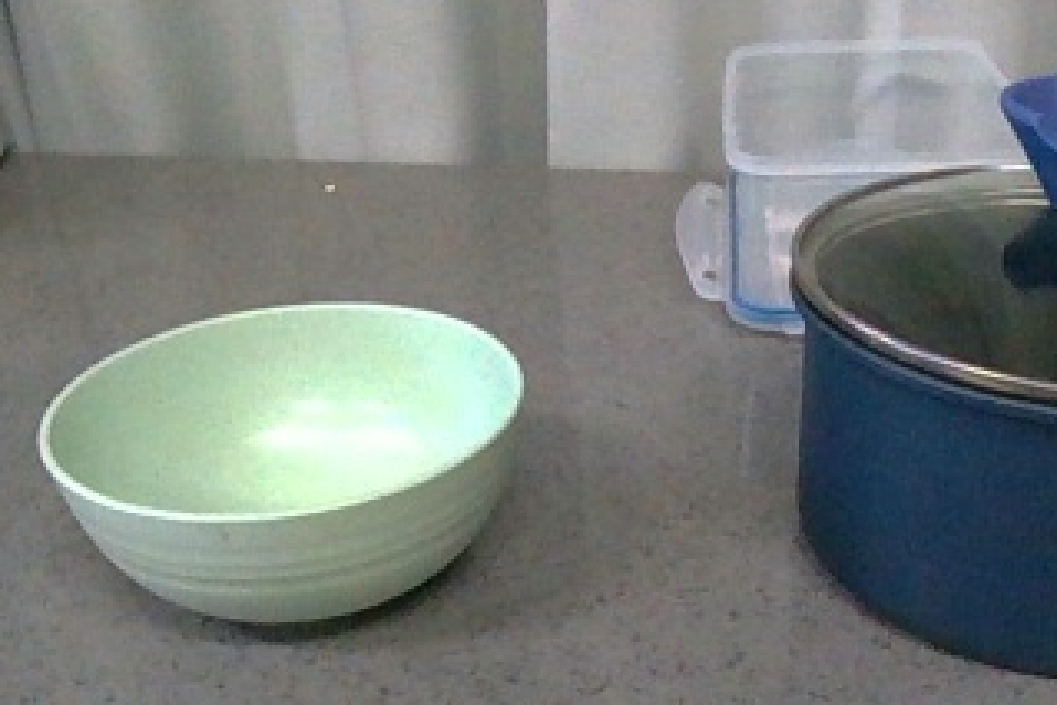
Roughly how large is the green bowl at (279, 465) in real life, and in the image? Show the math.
Real size ≈ 12.1 cm
Edge pixels: (44, 463), (508, 463)
Size in pixels = 508 − 44 = 464 px
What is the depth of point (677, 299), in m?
0.58
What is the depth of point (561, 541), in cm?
41.0
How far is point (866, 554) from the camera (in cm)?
36.7
